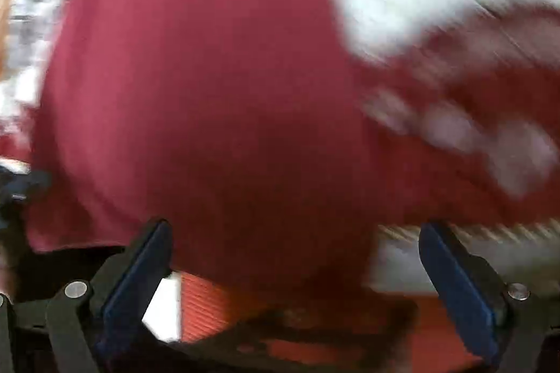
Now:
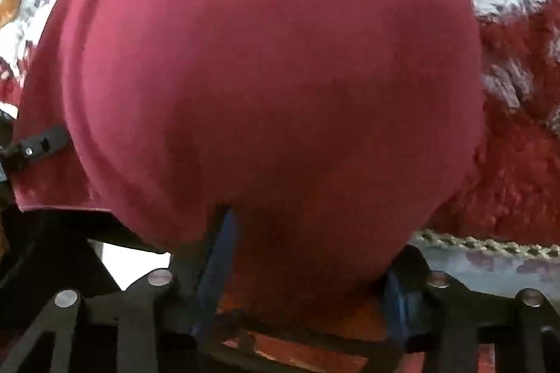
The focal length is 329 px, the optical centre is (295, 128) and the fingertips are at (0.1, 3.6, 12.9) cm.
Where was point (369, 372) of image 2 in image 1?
[370, 358]
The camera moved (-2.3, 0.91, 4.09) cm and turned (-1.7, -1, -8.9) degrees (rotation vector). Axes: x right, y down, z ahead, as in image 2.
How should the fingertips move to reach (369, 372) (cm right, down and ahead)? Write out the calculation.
Match in image 1: (370, 358)
Lens distortion: too large to triangulate
Estimated depth ≈ 24.9 cm
Right of the camera ≈ 7.2 cm
Down from the camera ≈ 23.7 cm
From the fingertips = (right, down, depth) − fingertips = (7.2, 23.7, 24.9) − (0.1, 3.6, 12.9) = (7.1, 20.1, 12.0) cm
If I closed now, would that point be between the fingertips? no
